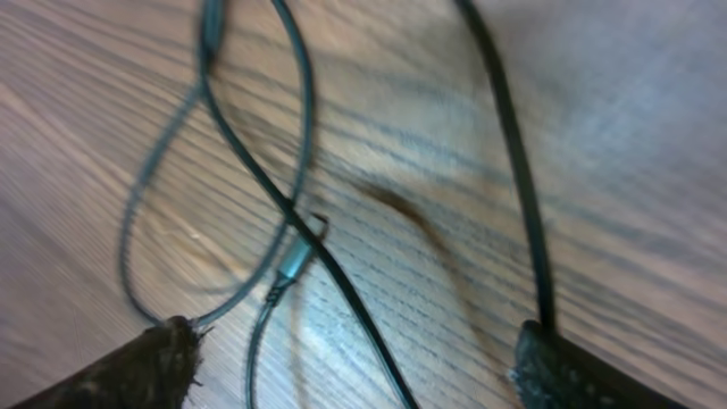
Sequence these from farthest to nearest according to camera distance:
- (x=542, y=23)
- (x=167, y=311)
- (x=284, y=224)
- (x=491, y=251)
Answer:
(x=167, y=311) > (x=284, y=224) > (x=491, y=251) > (x=542, y=23)

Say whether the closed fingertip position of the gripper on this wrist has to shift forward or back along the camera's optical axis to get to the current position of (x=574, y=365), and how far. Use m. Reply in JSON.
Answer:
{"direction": "back", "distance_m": 0.024}

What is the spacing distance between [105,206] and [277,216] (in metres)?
0.111

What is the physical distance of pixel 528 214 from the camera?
5.45 inches

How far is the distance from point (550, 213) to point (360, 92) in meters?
0.086

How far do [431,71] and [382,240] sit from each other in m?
0.071

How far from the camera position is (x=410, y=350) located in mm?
166

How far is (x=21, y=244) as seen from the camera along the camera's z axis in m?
0.237

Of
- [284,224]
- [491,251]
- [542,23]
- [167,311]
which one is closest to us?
[542,23]

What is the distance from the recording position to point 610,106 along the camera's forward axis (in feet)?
0.406

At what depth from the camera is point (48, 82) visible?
200 mm

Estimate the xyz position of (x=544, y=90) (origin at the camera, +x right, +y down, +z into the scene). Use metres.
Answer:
(0.065, -0.040, 0.129)

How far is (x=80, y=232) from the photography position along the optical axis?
8.53 inches

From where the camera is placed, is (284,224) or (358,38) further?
(284,224)

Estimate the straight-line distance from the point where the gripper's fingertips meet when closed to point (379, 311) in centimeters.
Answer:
7.3

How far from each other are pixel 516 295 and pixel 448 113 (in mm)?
77

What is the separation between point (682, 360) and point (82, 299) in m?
0.307

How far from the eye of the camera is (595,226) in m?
0.132

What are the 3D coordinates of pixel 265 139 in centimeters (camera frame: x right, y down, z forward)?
(-4.3, -2.9, 16.6)

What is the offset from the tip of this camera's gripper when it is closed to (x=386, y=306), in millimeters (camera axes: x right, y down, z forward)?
(12, 11, 70)

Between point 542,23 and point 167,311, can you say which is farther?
point 167,311

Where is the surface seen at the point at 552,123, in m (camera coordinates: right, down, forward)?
(0.068, -0.028, 0.130)

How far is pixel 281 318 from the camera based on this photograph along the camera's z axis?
184mm

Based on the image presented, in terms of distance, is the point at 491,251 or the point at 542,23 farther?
the point at 491,251

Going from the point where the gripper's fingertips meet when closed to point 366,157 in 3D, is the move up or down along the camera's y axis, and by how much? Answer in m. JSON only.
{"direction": "up", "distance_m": 0.054}

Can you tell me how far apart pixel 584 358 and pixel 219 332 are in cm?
17.9

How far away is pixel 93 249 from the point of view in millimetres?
216
